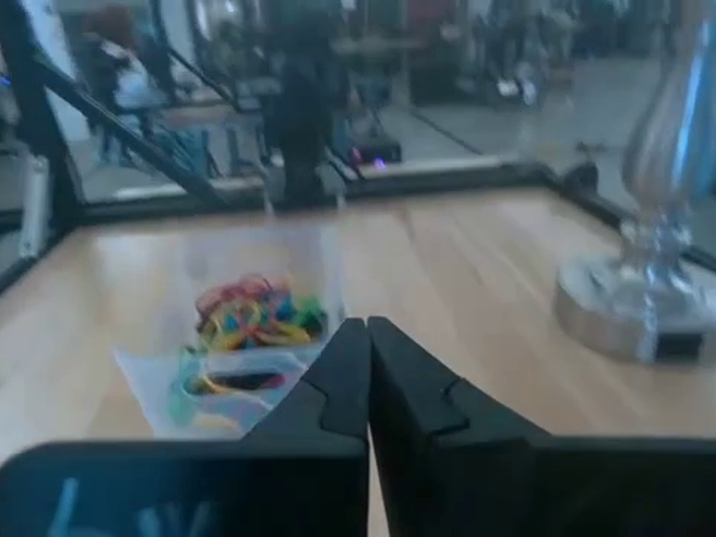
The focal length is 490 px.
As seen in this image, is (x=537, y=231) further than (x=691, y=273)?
Yes

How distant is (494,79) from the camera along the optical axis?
3.142 metres

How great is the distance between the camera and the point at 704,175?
13.81 inches

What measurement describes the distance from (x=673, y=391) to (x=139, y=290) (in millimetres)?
480

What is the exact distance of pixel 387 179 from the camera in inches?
29.89

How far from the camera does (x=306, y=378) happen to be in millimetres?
76

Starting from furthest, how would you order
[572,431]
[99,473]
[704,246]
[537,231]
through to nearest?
[537,231], [704,246], [572,431], [99,473]

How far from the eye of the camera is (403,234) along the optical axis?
61.0 cm

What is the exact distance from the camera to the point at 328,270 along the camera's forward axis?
0.528 meters

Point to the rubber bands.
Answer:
[248,319]

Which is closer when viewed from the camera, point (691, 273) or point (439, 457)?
point (439, 457)

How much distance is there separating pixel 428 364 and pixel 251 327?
288mm

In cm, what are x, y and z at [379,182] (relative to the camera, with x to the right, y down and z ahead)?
(3.1, -13.1, 74.7)

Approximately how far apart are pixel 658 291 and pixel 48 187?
734 mm

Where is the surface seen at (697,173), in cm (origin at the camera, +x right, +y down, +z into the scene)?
(23.1, -6.5, 34.9)

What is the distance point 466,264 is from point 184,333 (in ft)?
0.974

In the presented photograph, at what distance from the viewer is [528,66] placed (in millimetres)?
3066

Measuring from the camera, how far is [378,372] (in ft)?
0.283
